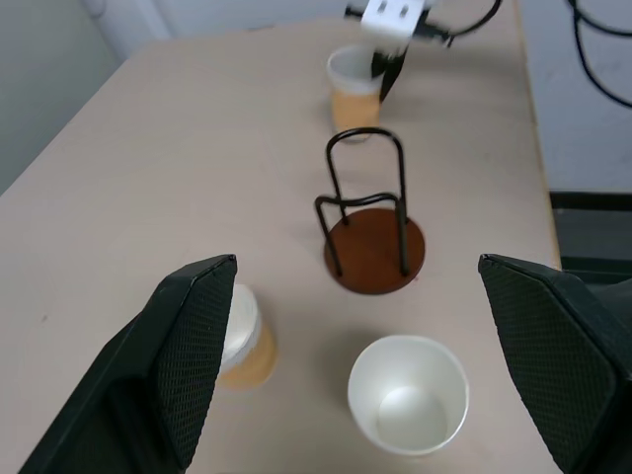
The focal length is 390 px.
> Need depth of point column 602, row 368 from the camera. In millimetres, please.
59 mm.
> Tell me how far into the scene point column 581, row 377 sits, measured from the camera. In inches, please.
Maybe 2.5 in.
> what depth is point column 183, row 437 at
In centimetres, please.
It's roughly 6.8 cm from the lens.
